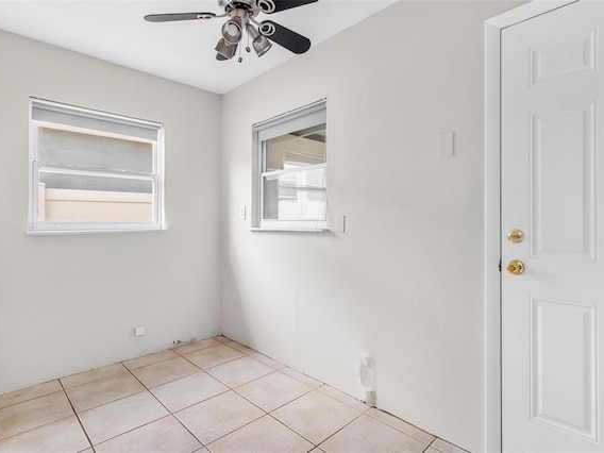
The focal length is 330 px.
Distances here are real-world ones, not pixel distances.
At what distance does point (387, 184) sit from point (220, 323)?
238 centimetres

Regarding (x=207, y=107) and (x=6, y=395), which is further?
(x=207, y=107)

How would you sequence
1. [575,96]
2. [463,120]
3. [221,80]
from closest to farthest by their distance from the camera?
[575,96], [463,120], [221,80]

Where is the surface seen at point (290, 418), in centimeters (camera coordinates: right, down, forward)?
(-6, 115, 199)

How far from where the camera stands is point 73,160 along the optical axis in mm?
2656

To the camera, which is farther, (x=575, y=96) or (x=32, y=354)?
(x=32, y=354)

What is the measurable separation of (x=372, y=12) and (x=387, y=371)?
2208 millimetres

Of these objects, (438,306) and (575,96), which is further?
(438,306)

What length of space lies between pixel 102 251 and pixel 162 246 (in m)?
0.47

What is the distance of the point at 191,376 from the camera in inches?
100

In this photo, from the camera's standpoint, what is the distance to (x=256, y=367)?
2.71 m

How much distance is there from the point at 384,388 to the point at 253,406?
0.83 meters

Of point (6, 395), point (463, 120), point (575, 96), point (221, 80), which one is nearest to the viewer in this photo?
point (575, 96)

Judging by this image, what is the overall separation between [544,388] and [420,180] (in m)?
1.13

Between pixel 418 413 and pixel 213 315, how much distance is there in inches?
87.2

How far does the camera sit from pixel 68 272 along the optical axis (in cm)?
257

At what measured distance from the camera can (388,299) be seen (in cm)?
201

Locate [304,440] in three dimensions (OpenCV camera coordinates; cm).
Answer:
(2, 115, 179)

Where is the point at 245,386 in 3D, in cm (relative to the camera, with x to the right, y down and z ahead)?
(-40, 114, 239)

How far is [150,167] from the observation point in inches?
121

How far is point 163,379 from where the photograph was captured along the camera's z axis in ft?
8.28

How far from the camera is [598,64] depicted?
130 centimetres

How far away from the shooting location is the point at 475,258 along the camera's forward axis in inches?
64.2
